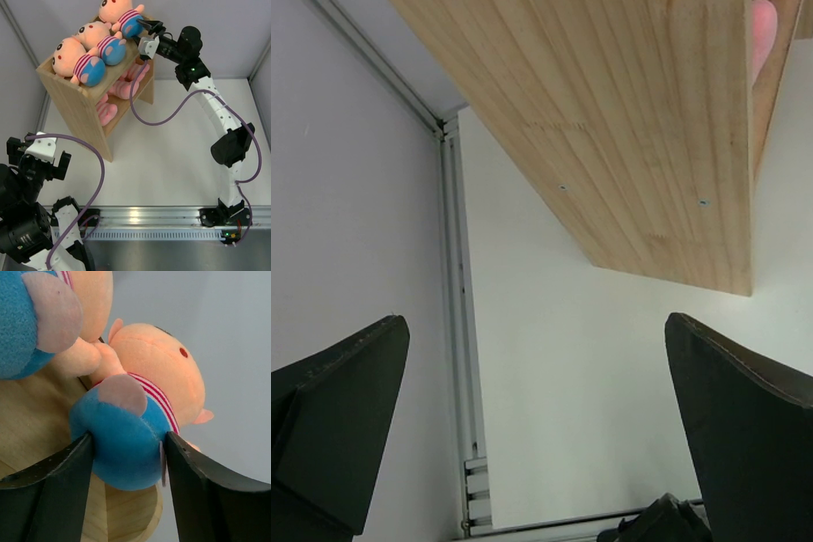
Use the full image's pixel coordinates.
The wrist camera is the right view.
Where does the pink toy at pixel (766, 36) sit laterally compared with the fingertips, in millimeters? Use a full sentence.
For the fingers to line up with the pink toy at pixel (766, 36), the hand should shift 161 mm right.

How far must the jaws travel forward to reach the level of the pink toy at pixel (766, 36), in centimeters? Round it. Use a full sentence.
Measured along the approach axis, the fingertips are short of the pink toy at pixel (766, 36) by 25 cm.

